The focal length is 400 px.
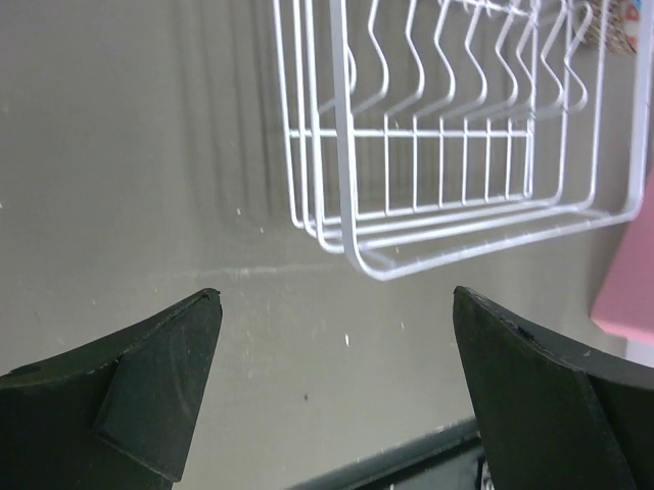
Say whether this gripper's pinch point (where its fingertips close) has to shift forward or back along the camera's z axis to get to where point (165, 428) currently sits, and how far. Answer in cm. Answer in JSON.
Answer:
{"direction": "back", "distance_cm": 4.6}

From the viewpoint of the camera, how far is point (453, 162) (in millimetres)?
374

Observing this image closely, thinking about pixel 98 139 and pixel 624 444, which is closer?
pixel 624 444

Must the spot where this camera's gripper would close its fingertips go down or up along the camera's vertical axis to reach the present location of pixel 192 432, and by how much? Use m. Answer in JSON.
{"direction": "down", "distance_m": 0.039}

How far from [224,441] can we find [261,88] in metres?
0.25

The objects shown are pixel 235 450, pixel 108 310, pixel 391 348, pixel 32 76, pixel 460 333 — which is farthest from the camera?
pixel 391 348

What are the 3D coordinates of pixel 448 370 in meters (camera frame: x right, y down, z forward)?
(0.120, 0.129, 0.412)

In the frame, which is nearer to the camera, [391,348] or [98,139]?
[98,139]

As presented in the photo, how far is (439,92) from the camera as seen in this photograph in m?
0.35

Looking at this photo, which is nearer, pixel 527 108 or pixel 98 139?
pixel 98 139

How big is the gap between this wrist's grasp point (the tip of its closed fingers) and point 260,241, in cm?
14.6

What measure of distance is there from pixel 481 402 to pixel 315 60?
0.832ft

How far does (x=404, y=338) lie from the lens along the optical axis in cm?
37.2

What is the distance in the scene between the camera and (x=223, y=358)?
281 millimetres

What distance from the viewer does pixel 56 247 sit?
0.22 meters

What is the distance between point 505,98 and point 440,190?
4.98 inches

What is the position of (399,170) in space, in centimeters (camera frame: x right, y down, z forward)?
(5.7, -6.4, 34.0)

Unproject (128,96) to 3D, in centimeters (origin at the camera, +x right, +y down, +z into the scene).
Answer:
(-11.8, -8.7, 22.9)

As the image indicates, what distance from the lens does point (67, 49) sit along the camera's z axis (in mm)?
211

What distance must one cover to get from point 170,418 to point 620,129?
0.65 metres

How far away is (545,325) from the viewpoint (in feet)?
1.64

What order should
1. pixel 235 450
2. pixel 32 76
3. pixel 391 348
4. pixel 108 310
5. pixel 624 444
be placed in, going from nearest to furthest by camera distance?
pixel 624 444
pixel 32 76
pixel 108 310
pixel 235 450
pixel 391 348

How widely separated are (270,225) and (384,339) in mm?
153

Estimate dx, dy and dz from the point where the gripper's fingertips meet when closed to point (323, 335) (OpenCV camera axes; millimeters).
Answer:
(-8, 53, 175)

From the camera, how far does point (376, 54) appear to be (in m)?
0.31

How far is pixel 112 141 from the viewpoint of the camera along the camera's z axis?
228 mm

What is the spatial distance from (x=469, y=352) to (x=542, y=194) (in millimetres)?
394
